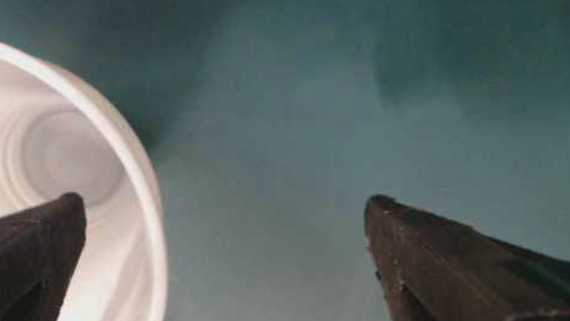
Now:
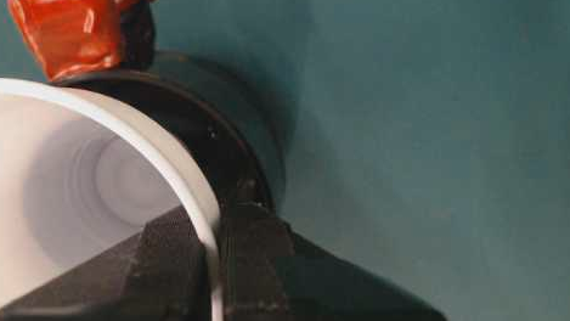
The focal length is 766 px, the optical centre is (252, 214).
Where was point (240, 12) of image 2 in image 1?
out of view
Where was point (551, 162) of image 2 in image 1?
out of view
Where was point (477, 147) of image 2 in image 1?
out of view
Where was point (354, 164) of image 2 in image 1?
out of view
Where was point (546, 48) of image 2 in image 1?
out of view
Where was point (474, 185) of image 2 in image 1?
out of view
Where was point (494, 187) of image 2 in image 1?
out of view
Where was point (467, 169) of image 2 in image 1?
out of view
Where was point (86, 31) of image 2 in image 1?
out of view
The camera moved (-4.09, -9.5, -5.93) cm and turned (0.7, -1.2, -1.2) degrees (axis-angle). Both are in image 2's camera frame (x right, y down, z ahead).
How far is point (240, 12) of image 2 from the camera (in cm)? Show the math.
Match in image 1: out of view, so can't triangulate
Depth by eye ~ 22.0 cm
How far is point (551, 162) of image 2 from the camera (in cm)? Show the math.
Match in image 1: out of view, so can't triangulate
Depth by eye ~ 22.6 cm
